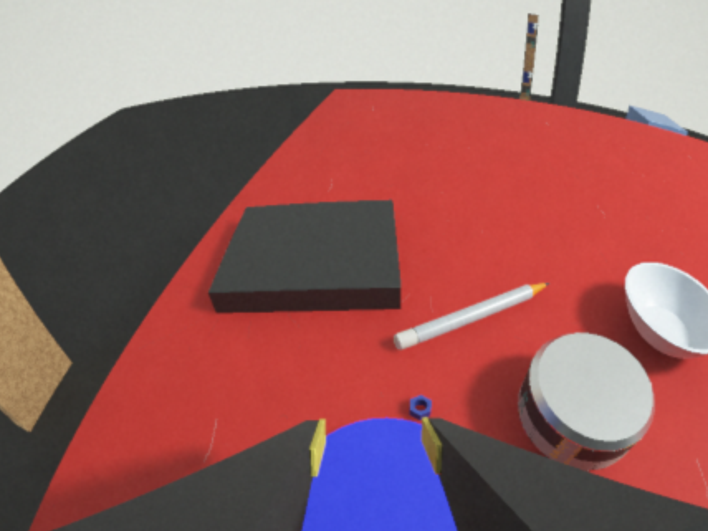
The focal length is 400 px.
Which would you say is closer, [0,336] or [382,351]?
[382,351]

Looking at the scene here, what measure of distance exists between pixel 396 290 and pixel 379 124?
42.4 centimetres

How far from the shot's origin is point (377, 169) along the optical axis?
49.0 centimetres

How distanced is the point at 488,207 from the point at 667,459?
301 millimetres

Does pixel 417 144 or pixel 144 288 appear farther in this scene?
pixel 144 288

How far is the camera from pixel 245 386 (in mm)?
250

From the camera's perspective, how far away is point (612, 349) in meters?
0.210

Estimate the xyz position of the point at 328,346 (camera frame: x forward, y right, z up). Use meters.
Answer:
(0.274, -0.018, -0.056)

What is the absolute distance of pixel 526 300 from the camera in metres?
0.298

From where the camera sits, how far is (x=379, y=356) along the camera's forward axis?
0.264 metres

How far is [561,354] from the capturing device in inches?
8.31

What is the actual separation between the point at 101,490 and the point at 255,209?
0.927 ft

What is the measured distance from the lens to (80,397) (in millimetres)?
1166

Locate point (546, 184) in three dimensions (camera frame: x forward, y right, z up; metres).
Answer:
(0.452, 0.238, 0.105)

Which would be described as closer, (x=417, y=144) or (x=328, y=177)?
(x=328, y=177)

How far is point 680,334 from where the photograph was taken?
9.78 inches

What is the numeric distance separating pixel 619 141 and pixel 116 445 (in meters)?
0.827
